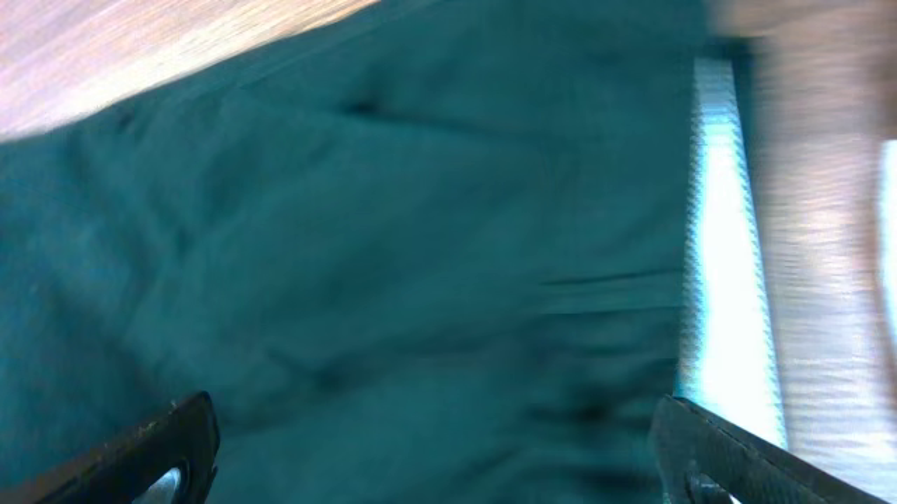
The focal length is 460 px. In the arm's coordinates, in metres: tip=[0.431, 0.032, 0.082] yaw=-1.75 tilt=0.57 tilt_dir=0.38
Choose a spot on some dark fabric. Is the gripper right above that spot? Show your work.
Dark fabric: at (351, 235)
Spot straight below the gripper: (519, 346)
Error right in the image ~ -0.079 m
Error up in the image ~ 0.047 m
Image right, in the arm's axes = (cos(yaw), sin(yaw)) = (cos(-1.75), sin(-1.75)) = (-0.178, -0.984)
Image up, in the arm's axes = (-sin(yaw), cos(yaw)) = (0.984, -0.178)
Move = error right * image right + error up * image up = -0.079 * (-0.178, -0.984) + 0.047 * (0.984, -0.178) = (0.060, 0.069) m
New position = tip + move = (0.431, 0.032) + (0.060, 0.069) = (0.491, 0.101) m
Length of the move = sqrt(0.060**2 + 0.069**2) = 0.091 m
Lined up (within 0.02 m)? 0.091 >= 0.02, so no
